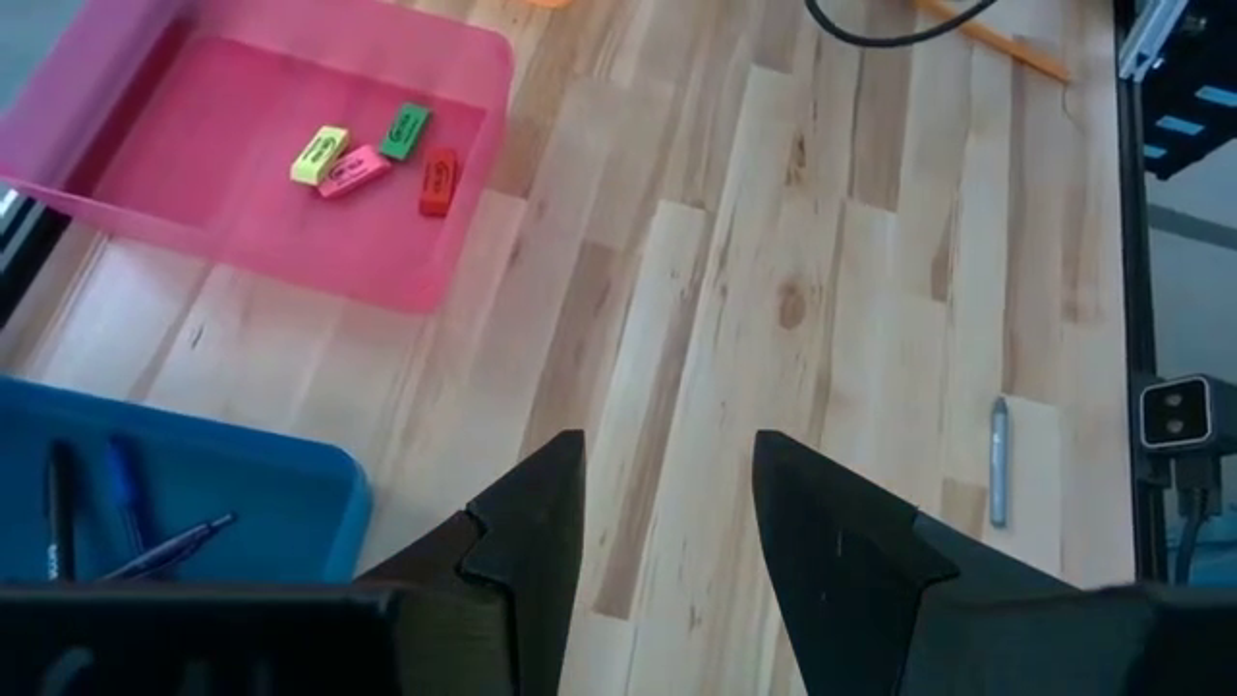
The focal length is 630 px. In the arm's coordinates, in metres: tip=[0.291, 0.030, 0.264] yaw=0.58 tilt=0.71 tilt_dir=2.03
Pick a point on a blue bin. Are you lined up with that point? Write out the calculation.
Blue bin: at (217, 466)
Where the gripper would land if lowered straight down: (594, 550)
Offset right in the picture ≈ -0.219 m
Offset up in the picture ≈ 0.045 m
Picture right, in the arm's axes = (cos(yaw), sin(yaw)) = (cos(0.58), sin(0.58)) = (0.836, 0.548)
Picture up, in the arm's axes = (-sin(yaw), cos(yaw)) = (-0.548, 0.836)
Move = offset right × picture right + offset up × picture up = -0.219 × (0.836, 0.548) + 0.045 × (-0.548, 0.836) = (-0.208, -0.082) m
Goal = tip + move = (0.291, 0.030) + (-0.208, -0.082) = (0.083, -0.052) m
Length of the move = √((-0.208)² + (-0.082)²) = 0.224 m
Lined up (within 0.02 m)? 0.224 ≥ 0.02, so no
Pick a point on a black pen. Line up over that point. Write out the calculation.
Black pen: at (58, 492)
Where the gripper would land if lowered straight down: (594, 550)
Offset right in the picture ≈ -0.296 m
Offset up in the picture ≈ 0.029 m
Picture right, in the arm's axes = (cos(yaw), sin(yaw)) = (cos(0.58), sin(0.58)) = (0.836, 0.548)
Picture up, in the arm's axes = (-sin(yaw), cos(yaw)) = (-0.548, 0.836)
Move = offset right × picture right + offset up × picture up = -0.296 × (0.836, 0.548) + 0.029 × (-0.548, 0.836) = (-0.263, -0.138) m
Goal = tip + move = (0.291, 0.030) + (-0.263, -0.138) = (0.028, -0.108) m
Length of the move = √((-0.263)² + (-0.138)²) = 0.297 m
Already lined up (within 0.02 m)? 0.297 ≥ 0.02, so no
